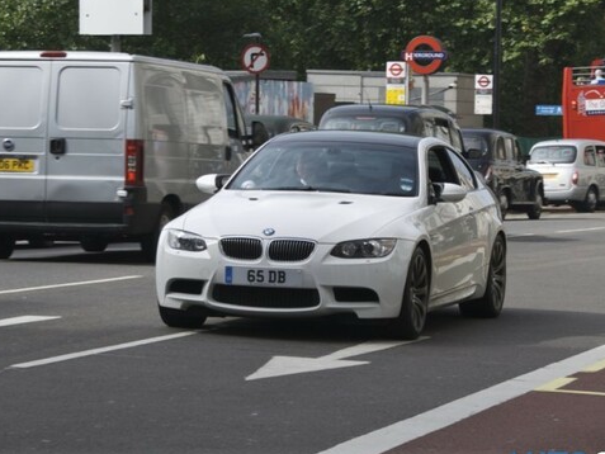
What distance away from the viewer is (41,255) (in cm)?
2320

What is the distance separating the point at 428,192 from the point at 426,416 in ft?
15.8

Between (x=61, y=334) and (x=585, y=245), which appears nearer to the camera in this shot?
(x=61, y=334)

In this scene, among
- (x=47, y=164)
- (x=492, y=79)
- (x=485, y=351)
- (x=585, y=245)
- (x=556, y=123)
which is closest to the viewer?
(x=485, y=351)

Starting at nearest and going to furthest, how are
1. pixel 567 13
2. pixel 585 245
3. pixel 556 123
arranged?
pixel 585 245 → pixel 567 13 → pixel 556 123

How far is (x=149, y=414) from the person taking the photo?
9.43 metres

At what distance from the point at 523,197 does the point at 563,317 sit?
24.0m

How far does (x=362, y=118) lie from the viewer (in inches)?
1027

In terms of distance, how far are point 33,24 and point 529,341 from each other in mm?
51192

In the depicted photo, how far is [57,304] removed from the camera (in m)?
15.6

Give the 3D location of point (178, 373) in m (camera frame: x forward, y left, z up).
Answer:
(11.12, 0.69, -0.81)

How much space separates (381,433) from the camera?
8.96 m

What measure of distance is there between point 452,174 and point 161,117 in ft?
22.1

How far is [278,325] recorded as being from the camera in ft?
46.6

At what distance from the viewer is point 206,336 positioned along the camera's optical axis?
13229 millimetres

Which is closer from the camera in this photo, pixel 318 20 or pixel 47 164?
pixel 47 164

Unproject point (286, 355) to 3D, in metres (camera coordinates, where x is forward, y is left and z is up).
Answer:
(12.17, 0.10, -0.78)

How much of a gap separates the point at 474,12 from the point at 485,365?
5728cm

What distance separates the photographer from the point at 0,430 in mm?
8841

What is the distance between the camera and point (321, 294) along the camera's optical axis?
12.9 metres

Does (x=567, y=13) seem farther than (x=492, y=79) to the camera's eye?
Yes

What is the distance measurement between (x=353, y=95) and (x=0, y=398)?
1915 inches

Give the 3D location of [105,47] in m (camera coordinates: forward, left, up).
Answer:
(64.32, 6.32, 5.77)
